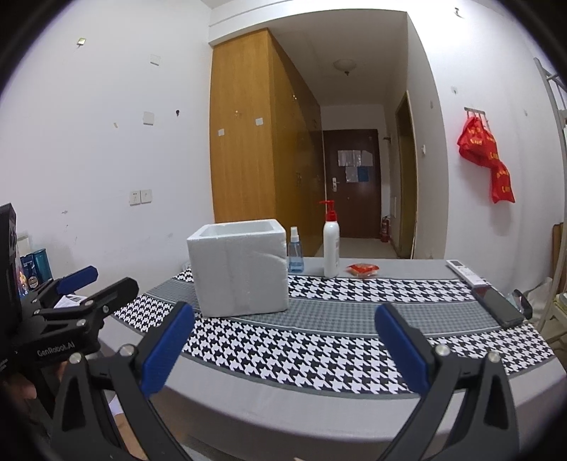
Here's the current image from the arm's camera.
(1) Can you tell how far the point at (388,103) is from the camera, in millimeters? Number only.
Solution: 2684
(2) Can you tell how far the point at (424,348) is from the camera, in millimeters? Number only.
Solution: 66
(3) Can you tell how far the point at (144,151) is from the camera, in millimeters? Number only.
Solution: 1088
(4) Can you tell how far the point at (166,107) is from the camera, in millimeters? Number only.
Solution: 1179
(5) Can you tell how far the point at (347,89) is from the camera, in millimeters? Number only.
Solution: 2756
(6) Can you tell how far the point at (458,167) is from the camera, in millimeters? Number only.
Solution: 1039
